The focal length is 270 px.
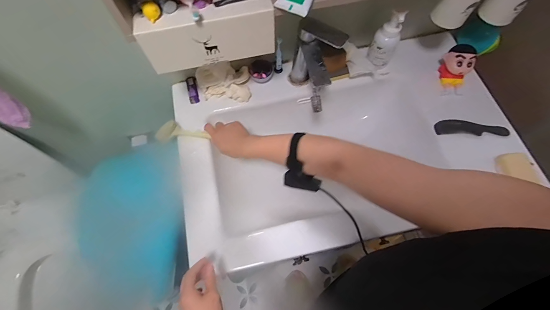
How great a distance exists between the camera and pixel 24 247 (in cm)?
97.7

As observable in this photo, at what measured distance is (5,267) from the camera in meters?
0.937

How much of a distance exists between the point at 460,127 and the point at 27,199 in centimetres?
140.9

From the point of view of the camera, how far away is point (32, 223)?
1007mm

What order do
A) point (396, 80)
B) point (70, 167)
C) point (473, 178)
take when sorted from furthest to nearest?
point (70, 167)
point (396, 80)
point (473, 178)

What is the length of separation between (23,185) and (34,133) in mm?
255

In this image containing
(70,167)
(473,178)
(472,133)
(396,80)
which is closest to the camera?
(473,178)

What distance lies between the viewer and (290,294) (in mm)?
1302

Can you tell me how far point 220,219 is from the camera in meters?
0.608

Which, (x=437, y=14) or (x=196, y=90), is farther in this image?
(x=196, y=90)

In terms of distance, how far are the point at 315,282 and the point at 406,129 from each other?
0.900 m

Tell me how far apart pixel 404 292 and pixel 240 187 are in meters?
0.406

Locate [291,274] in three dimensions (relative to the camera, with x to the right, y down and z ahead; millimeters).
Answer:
(79, 573, 1330)

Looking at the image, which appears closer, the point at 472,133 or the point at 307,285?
the point at 472,133

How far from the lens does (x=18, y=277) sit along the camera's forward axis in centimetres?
93.4

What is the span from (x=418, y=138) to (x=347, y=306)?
16.90 inches

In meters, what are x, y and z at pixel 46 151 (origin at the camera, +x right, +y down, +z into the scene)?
(-0.704, -0.011, 0.828)

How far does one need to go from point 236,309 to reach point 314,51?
3.900ft

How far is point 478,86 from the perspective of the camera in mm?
706

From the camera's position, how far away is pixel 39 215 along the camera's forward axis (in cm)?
100.9

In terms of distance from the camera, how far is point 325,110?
0.773 m

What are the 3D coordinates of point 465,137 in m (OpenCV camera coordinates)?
(0.457, -0.044, 0.667)

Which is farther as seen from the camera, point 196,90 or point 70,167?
point 70,167
